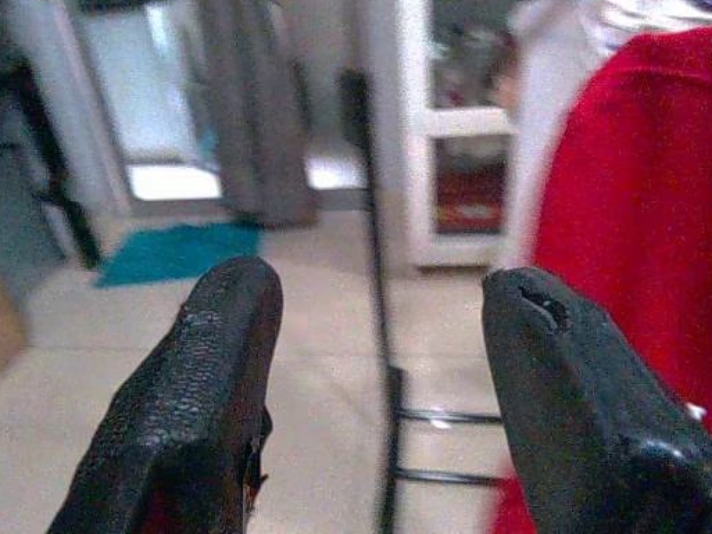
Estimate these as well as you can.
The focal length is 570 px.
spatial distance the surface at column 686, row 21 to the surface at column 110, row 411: 70.6 cm
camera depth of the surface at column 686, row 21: 59.5 cm
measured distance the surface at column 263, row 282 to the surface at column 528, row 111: 76.5 cm
